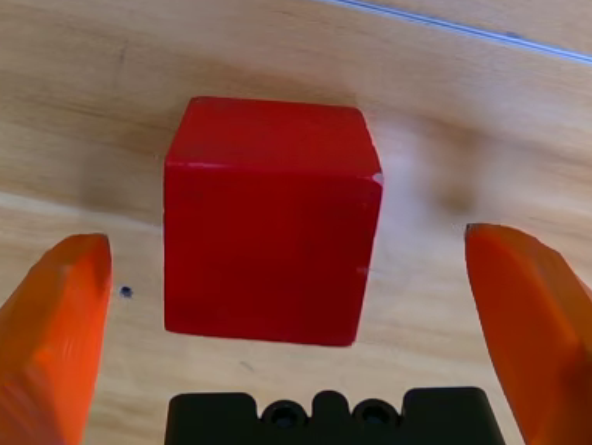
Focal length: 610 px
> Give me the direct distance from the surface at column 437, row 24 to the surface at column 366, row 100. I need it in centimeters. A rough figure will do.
2 cm
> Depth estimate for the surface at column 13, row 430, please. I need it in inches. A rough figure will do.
3 in
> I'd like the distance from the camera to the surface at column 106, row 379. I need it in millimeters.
187 mm
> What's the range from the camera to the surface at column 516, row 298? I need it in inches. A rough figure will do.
5 in
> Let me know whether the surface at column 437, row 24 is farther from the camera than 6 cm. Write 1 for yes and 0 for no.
1
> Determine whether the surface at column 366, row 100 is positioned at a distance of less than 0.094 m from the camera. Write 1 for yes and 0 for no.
0
